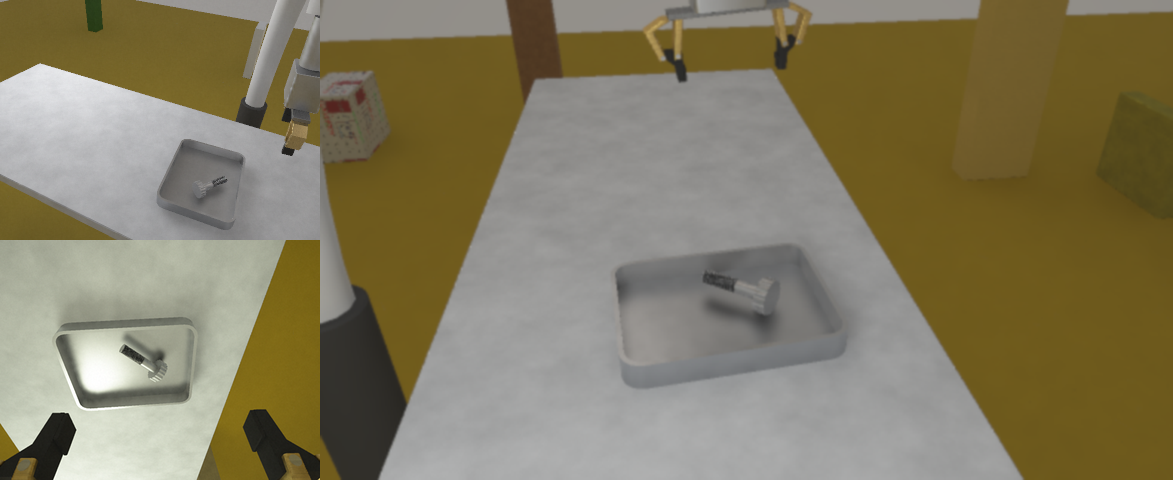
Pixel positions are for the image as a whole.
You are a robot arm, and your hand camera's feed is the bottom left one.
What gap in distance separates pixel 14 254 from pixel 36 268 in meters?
0.026

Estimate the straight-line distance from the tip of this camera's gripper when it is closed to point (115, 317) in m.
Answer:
0.230

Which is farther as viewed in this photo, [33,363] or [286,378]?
[286,378]

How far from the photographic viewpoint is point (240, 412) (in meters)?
1.723

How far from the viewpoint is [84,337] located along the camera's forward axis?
0.315m

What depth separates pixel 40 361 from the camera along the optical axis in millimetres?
339

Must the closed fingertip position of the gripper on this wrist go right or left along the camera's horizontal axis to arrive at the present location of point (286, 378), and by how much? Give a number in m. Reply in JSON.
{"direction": "right", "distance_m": 0.990}

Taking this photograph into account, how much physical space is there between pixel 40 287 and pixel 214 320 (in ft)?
0.867

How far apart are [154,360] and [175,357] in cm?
3.9

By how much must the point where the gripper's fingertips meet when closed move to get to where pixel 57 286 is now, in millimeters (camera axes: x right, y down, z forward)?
(-142, -136, 162)

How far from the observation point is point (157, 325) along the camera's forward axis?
0.288 meters

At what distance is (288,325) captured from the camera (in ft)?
4.049

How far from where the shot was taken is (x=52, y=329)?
0.306m

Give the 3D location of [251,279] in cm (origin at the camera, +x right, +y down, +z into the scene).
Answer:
(13.5, -11.9, 28.4)

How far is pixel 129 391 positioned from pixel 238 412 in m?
1.588

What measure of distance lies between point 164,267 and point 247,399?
5.278ft

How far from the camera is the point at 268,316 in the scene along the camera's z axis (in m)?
1.186

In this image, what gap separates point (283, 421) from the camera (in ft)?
6.102

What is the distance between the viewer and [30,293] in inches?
10.73

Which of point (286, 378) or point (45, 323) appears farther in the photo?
point (286, 378)

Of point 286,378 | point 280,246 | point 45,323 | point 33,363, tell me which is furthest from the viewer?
point 286,378

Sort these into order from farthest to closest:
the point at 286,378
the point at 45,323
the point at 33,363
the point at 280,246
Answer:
the point at 286,378, the point at 33,363, the point at 45,323, the point at 280,246

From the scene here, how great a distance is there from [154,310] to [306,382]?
1.757m

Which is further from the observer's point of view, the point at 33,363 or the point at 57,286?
the point at 33,363

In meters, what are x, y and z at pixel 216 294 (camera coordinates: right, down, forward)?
(0.086, -0.100, 0.293)

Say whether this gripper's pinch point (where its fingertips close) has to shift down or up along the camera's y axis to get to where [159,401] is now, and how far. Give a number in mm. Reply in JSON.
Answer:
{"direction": "down", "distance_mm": 50}

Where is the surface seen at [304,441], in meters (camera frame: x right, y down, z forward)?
(1.573, 0.886, 2.107)
